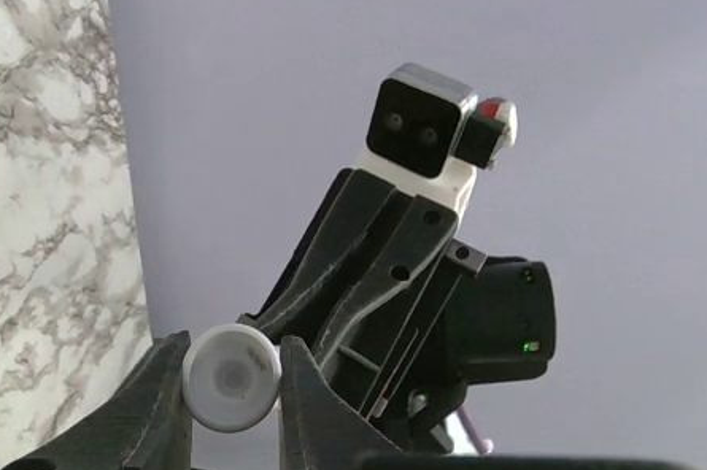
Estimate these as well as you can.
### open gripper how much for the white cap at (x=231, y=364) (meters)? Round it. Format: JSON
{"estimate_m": 0.02}

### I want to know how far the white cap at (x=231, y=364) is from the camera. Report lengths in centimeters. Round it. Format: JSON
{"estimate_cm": 12}

